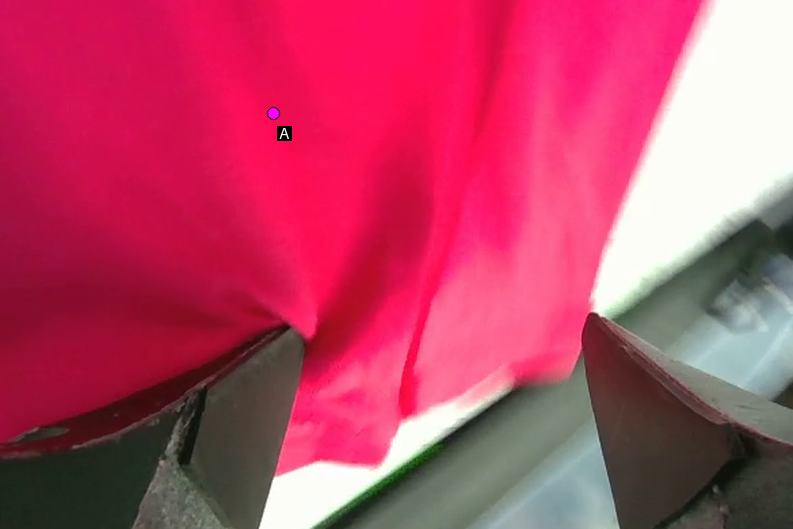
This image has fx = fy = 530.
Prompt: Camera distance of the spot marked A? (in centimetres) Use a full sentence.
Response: The spot marked A is at a depth of 10.7 cm.

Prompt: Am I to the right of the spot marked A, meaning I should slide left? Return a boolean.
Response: True

